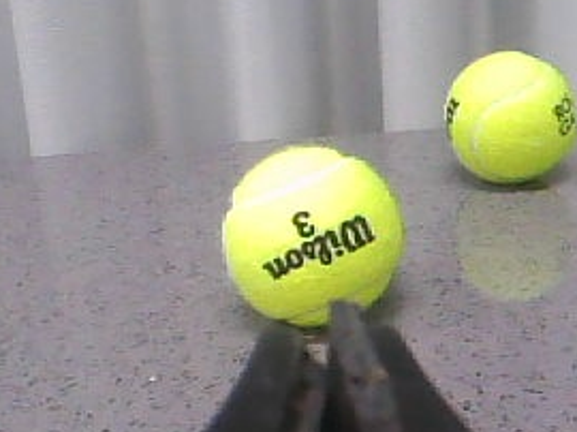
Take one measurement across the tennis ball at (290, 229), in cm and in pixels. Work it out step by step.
True span ≈ 6.5 cm
Edge pixels: (230, 209), (396, 265)
Span in pixels = sqrt((396 - 230)^2 + (265 - 209)^2) = 175 px
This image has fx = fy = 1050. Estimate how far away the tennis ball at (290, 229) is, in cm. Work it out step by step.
Depth = focal length * true span / span in pixels = 1050 * 6.5 / 175 = 39.0 cm
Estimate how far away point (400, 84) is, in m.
0.671
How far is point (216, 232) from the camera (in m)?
0.516
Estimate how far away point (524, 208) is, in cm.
51.4
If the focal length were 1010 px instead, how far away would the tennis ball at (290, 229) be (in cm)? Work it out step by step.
Depth = focal length * true span / span in pixels = 1010 * 6.5 / 175 = 37.5 cm
